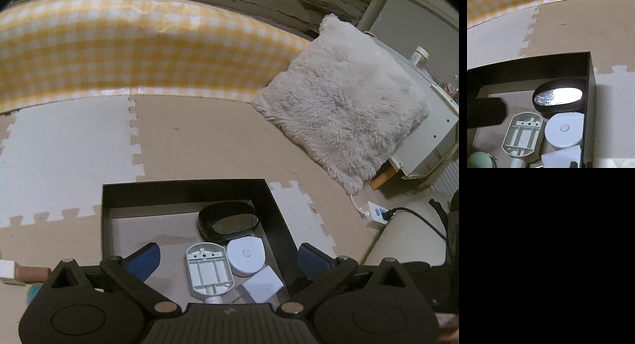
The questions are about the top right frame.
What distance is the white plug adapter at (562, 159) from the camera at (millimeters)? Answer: 194 millimeters
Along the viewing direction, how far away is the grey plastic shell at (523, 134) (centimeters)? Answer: 24.2 centimeters
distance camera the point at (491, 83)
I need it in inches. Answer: 12.2 inches
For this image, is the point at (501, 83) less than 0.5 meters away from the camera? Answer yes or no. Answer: Yes
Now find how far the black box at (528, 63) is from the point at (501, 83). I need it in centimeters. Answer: 7.3 centimeters
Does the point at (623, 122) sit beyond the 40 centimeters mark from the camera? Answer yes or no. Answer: No
